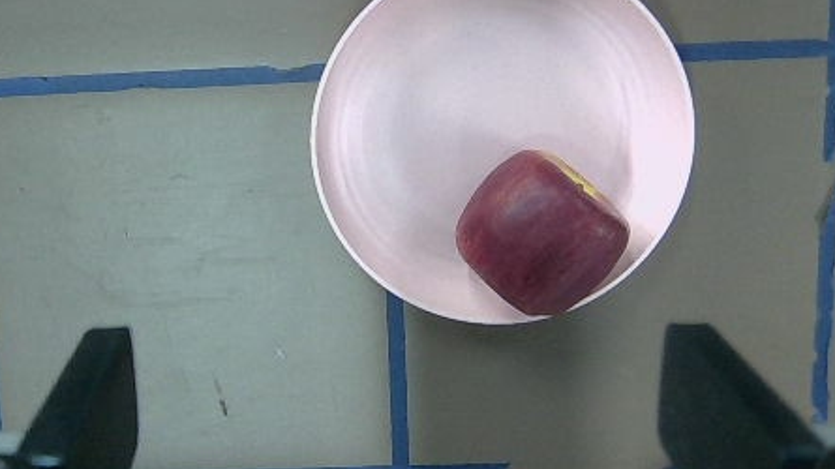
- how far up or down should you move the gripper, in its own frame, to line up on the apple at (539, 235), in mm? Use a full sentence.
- The TCP, moving up or down in the gripper's own frame to center on the apple at (539, 235), needs to go 56 mm down.
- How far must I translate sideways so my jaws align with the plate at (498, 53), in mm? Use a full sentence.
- Centering the tool tip on the plate at (498, 53) calls for a sideways translation of 69 mm to the right.
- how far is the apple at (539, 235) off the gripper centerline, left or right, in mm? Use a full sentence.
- With respect to the gripper tips, the lateral displacement of the apple at (539, 235) is 78 mm to the right.
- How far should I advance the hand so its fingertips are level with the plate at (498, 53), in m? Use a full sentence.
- Along where the gripper points, the separation between its tips and the plate at (498, 53) is 0.315 m.
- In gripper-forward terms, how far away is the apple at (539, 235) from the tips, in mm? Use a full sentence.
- Ignoring sideways offset, the apple at (539, 235) is ahead of the fingertips along the gripper's axis by 240 mm.
